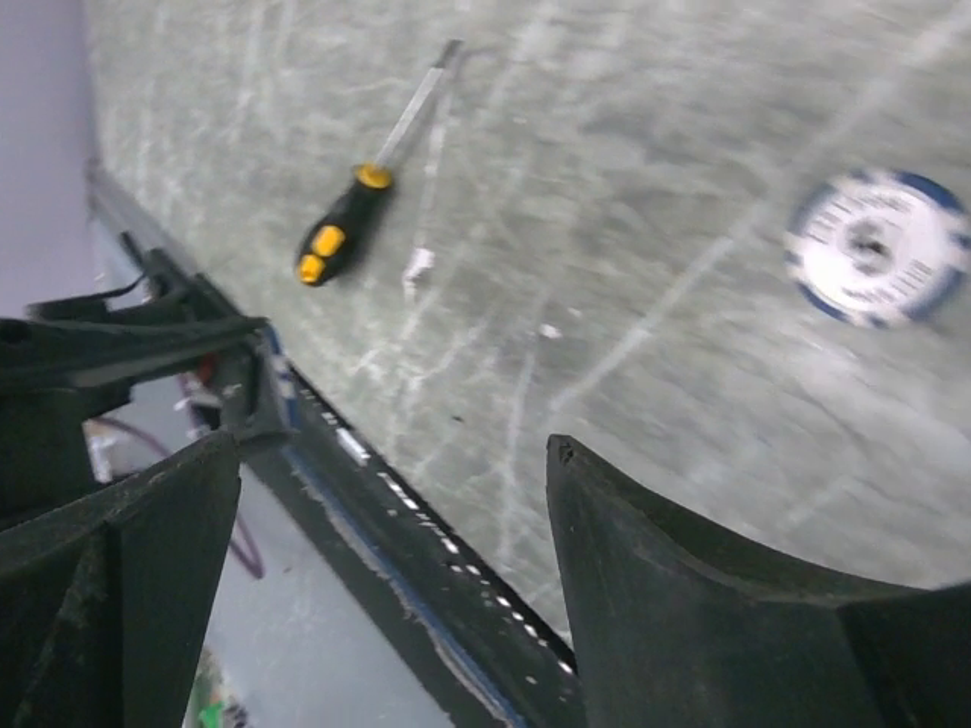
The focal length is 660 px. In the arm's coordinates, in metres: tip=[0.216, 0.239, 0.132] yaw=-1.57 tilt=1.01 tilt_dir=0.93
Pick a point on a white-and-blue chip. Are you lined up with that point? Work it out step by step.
White-and-blue chip: at (879, 228)
Spot straight below the gripper: (685, 340)
Gap right in the image ≈ 0.049 m
Gap up in the image ≈ 0.043 m
Image right, in the arm's axes = (cos(yaw), sin(yaw)) = (cos(-1.57), sin(-1.57)) = (0.001, -1.000)
Image up, in the arm's axes = (-sin(yaw), cos(yaw)) = (1.000, 0.001)
Move = gap right × image right + gap up × image up = 0.049 × (0.001, -1.000) + 0.043 × (1.000, 0.001) = (0.043, -0.049) m
New position = tip + move = (0.216, 0.239) + (0.043, -0.049) = (0.259, 0.190) m
Length of the move = √(0.043² + (-0.049)²) = 0.065 m
Lined up (within 0.02 m)? 0.065 ≥ 0.02, so no
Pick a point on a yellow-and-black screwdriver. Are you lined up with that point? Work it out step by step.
Yellow-and-black screwdriver: at (334, 238)
Spot straight below the gripper: (685, 340)
Gap right in the image ≈ -0.181 m
Gap up in the image ≈ 0.014 m
Image right, in the arm's axes = (cos(yaw), sin(yaw)) = (cos(-1.57), sin(-1.57)) = (0.001, -1.000)
Image up, in the arm's axes = (-sin(yaw), cos(yaw)) = (1.000, 0.001)
Move = gap right × image right + gap up × image up = -0.181 × (0.001, -1.000) + 0.014 × (1.000, 0.001) = (0.014, 0.181) m
New position = tip + move = (0.216, 0.239) + (0.014, 0.181) = (0.230, 0.420) m
Length of the move = √(0.014² + 0.181²) = 0.182 m
Lined up (within 0.02 m)? 0.182 ≥ 0.02, so no
